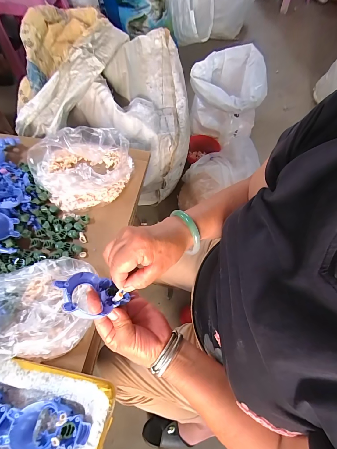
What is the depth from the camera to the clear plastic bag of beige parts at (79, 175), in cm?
48.5
